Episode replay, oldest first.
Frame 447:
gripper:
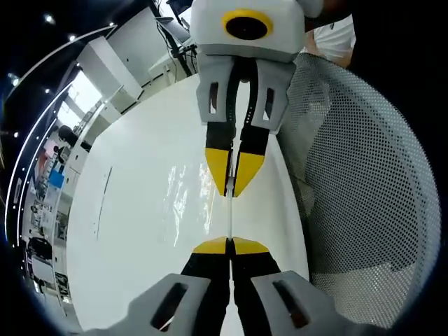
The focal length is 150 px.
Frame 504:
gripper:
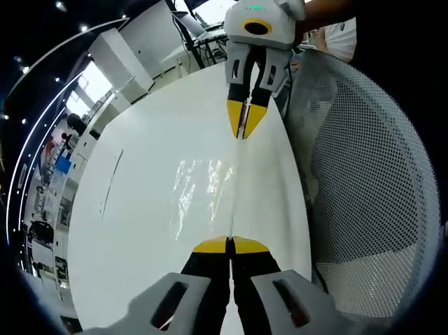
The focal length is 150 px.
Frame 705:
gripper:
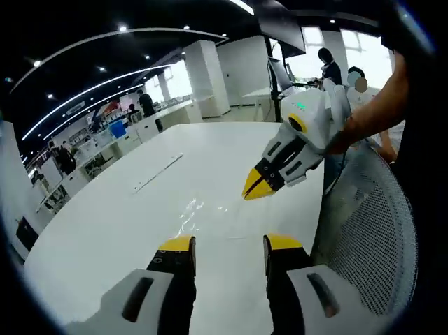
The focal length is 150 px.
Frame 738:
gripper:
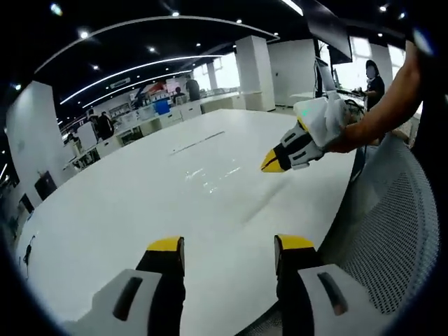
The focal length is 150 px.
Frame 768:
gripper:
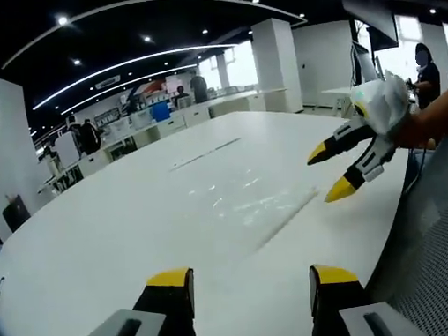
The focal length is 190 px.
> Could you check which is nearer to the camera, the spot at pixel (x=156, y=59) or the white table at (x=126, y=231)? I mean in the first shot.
The white table at (x=126, y=231) is closer.
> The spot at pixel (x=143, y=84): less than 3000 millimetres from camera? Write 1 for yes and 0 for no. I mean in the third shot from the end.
0
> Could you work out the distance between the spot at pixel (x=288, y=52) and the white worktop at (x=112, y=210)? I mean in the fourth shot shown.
I'd say 5913 millimetres.
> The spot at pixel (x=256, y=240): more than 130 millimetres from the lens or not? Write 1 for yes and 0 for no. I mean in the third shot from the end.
1
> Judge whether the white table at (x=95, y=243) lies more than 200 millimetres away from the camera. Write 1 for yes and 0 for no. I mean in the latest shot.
1
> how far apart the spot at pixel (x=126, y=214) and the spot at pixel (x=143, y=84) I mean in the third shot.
Straight line: 7504 millimetres.
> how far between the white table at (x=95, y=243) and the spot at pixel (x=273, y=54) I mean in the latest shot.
5124 millimetres or so.
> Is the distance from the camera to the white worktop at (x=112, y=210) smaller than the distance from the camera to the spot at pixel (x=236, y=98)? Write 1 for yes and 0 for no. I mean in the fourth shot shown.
1
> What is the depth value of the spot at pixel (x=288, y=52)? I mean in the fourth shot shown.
I'd estimate 3662 millimetres.
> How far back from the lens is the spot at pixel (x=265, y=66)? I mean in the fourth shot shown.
Roughly 3922 millimetres.
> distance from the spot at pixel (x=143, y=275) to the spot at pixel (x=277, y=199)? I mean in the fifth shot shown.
Looks like 274 millimetres.
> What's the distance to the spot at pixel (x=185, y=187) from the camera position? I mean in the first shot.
The camera is 290 millimetres from the spot at pixel (x=185, y=187).
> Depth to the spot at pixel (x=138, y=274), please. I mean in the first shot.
The spot at pixel (x=138, y=274) sits about 218 millimetres away.
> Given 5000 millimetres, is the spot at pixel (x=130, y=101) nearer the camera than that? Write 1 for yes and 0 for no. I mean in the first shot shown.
1
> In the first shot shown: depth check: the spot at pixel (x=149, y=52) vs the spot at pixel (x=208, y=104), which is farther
Looks like the spot at pixel (x=149, y=52).
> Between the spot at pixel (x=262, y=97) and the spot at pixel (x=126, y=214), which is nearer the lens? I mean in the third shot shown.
The spot at pixel (x=126, y=214) is in front.
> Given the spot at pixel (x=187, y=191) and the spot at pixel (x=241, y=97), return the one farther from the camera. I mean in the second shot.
The farther one is the spot at pixel (x=187, y=191).
